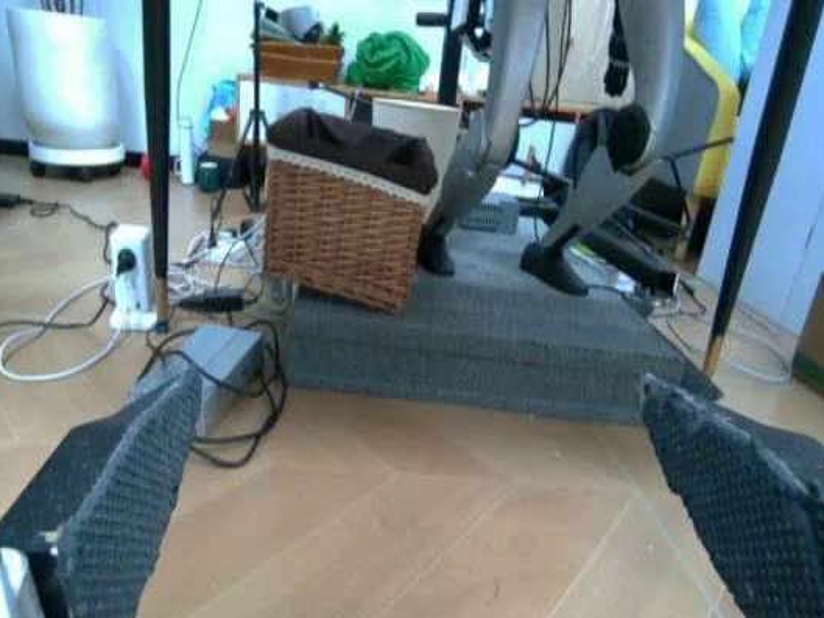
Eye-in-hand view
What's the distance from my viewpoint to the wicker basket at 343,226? The wicker basket at 343,226 lies at roughly 94.8 cm from the camera.
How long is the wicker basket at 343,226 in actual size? Lengthwise, the wicker basket at 343,226 comes in at around 28.5 cm.
